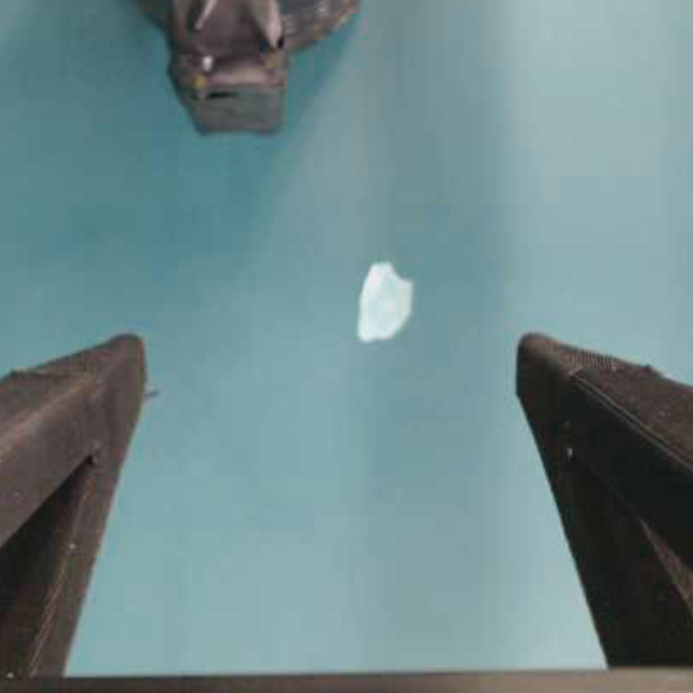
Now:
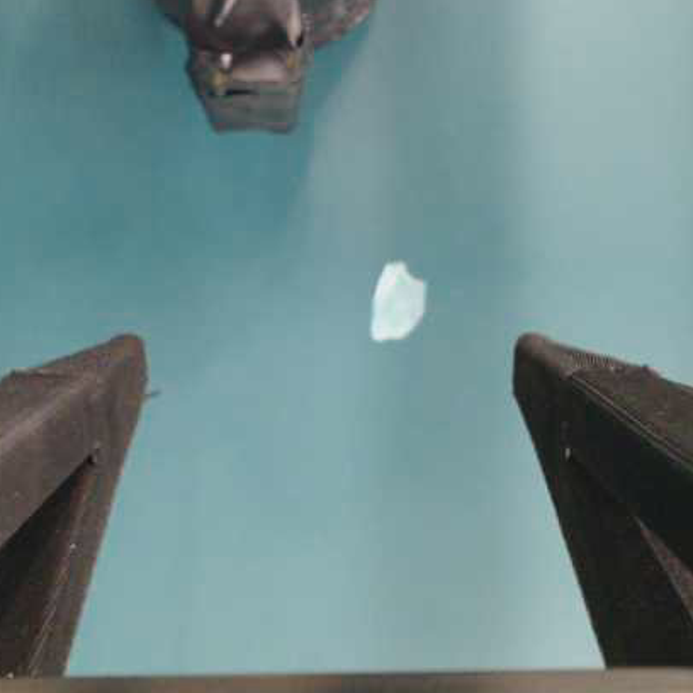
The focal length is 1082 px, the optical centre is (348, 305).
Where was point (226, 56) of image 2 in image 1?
[207, 59]
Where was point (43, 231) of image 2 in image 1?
[30, 234]
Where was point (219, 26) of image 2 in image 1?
[200, 29]
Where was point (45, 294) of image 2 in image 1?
[32, 297]
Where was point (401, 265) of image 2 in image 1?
[387, 265]
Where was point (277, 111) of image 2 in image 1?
[261, 112]
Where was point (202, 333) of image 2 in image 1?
[190, 335]
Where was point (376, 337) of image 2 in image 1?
[363, 336]
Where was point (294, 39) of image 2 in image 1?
[275, 42]
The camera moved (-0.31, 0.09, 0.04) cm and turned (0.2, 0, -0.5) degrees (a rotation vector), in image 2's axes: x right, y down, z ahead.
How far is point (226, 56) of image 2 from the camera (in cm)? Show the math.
Same point in image 1: (207, 59)
Lens distortion: small
Without the rotation = (207, 59) rotated by (-0.2, 0, 0.5) degrees = (209, 62)
Disparity in x = 209 - 226 = -17 px
Pixels from centre = 209 - 348 = -139 px
Depth = (focal length * move right - pixels from centre * move ahead) / disparity = (1082 * (-0.31) - (-139) * 0.04) / (-17) = (-335.42 - (-5.56)) / (-17) = -329.86 / (-17) = 19.4 cm
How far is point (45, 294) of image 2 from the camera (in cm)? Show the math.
Same point in image 1: (32, 297)
Lens distortion: small
Without the rotation = (32, 297) rotated by (-0.2, 0, 0.5) degrees = (32, 298)
Disparity in x = 32 - 45 = -13 px
Pixels from centre = 32 - 348 = -316 px
Depth = (focal length * move right - pixels from centre * move ahead) / disparity = (1082 * (-0.31) - (-316) * 0.04) / (-13) = (-335.42 - (-12.64)) / (-13) = -322.78 / (-13) = 24.8 cm
